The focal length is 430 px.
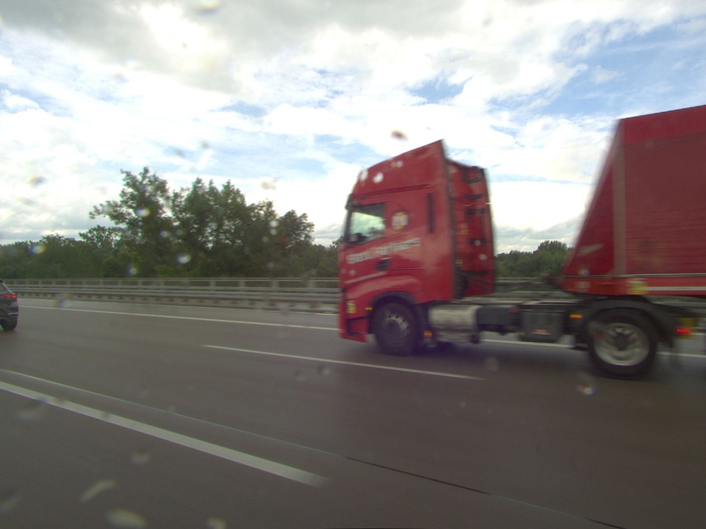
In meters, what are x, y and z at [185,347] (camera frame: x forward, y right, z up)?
(9.23, -3.49, -1.68)

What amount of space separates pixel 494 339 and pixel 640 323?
2.20 metres

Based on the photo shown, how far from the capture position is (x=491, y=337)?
7386 mm

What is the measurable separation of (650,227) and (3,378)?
965cm

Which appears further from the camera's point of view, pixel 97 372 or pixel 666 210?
pixel 97 372

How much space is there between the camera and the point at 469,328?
7479mm

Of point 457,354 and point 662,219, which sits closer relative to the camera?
point 662,219

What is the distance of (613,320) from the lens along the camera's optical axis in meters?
6.14

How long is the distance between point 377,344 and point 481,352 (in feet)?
7.39

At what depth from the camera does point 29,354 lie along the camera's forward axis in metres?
8.55

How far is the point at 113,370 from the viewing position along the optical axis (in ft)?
23.1

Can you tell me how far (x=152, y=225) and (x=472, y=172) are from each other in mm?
42434

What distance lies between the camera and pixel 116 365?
24.5ft

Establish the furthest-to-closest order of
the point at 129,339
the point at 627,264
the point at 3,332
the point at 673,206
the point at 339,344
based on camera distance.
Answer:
1. the point at 3,332
2. the point at 129,339
3. the point at 339,344
4. the point at 627,264
5. the point at 673,206

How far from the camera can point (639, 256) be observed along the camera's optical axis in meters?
6.28

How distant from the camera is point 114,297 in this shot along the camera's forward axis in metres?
28.7

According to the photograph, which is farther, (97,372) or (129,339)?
(129,339)

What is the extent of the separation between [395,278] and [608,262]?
3641 millimetres

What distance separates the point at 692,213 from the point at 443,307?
4.26 metres

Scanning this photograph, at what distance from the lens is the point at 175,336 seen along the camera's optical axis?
11.1m

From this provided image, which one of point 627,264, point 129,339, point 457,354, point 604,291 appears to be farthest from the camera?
point 129,339

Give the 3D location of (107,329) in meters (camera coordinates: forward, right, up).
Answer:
(12.46, -6.86, -1.76)

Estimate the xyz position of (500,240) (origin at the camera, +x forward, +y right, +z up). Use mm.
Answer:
(9399, 3256, 500)
